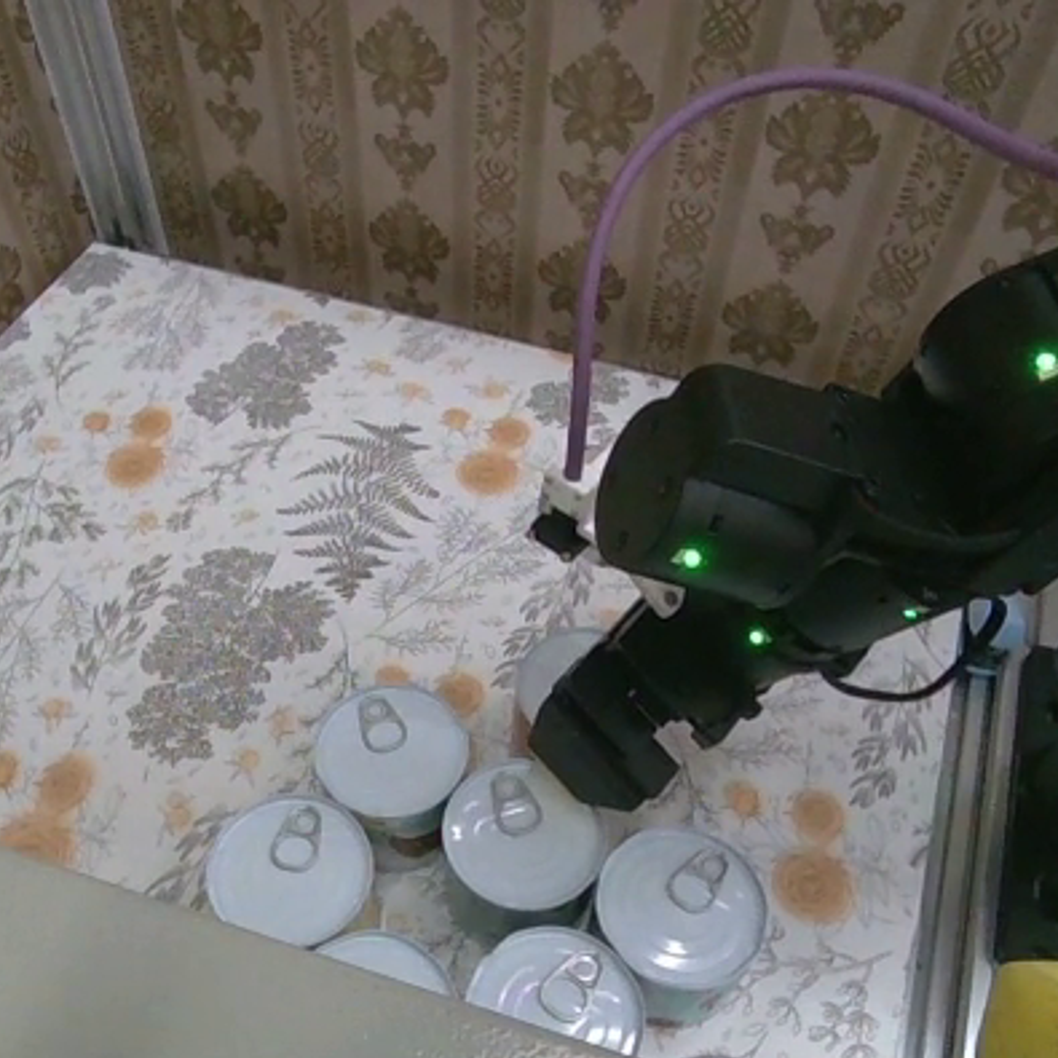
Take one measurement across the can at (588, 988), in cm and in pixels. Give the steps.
Actual size ≈ 6.6 cm
Edge pixels: (490, 956), (643, 1007)
Size in pixels = √((643 − 490)² + (1007 − 956)²) = 161 px
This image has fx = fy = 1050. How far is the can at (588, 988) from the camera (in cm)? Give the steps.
Depth = focal length × actual size / size in pixels = 1050 × 6.6 / 161 = 43.0 cm
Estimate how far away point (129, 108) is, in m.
0.81
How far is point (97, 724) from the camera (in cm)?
58.7
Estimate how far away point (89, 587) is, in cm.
64.5
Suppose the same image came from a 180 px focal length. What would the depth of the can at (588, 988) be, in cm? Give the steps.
Depth = focal length × actual size / size in pixels = 180 × 6.6 / 161 = 7.4 cm
